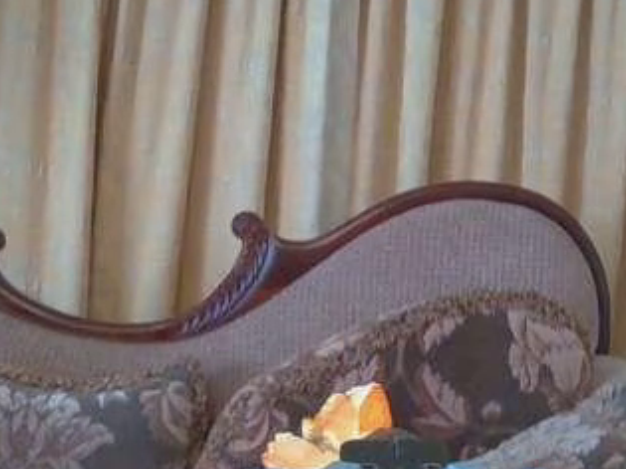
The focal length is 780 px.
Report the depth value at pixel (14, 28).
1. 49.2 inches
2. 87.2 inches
2
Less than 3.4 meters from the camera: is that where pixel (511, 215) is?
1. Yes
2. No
1
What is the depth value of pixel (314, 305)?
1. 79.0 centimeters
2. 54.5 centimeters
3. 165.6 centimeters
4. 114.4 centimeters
3
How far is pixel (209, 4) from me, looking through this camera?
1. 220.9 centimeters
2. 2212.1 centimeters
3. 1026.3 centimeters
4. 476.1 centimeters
1
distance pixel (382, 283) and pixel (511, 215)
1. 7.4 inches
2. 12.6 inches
2
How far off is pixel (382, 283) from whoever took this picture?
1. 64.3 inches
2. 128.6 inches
1
